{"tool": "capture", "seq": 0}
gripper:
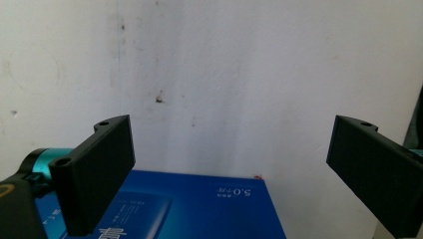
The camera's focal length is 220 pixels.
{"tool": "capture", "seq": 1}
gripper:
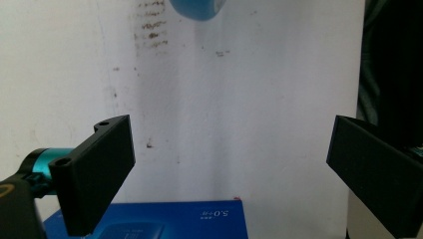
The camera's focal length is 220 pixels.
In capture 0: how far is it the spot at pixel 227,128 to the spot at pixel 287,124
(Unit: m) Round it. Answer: 0.06 m
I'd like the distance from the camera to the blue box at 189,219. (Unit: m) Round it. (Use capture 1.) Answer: 0.25 m
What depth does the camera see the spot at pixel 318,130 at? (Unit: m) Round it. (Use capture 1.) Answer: 0.27 m
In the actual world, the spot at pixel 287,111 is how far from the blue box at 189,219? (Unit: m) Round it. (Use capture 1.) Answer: 0.18 m
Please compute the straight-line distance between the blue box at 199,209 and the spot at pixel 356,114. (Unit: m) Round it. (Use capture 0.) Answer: 0.18 m
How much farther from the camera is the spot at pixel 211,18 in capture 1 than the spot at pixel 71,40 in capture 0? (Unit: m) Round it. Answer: 0.04 m
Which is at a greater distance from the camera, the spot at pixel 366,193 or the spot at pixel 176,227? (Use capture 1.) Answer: the spot at pixel 176,227
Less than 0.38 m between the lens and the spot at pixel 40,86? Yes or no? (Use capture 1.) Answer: yes
